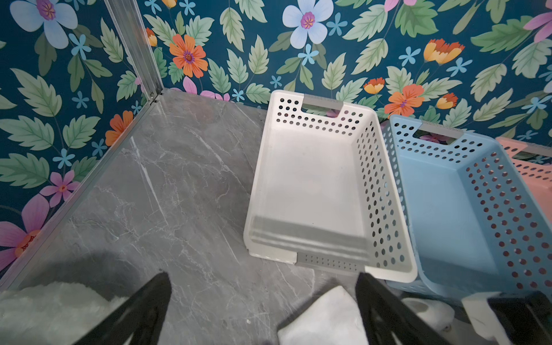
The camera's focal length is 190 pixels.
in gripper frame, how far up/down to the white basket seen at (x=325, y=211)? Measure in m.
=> Go 0.122 metres down.
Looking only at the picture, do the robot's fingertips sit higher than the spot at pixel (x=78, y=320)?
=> Yes.
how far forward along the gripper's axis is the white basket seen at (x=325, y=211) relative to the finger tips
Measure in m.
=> About 0.212 metres along the axis.
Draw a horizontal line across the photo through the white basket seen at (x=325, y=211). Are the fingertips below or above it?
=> The fingertips appear below the white basket seen at (x=325, y=211) in the photo.
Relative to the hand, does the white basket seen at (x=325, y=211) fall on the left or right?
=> Right!
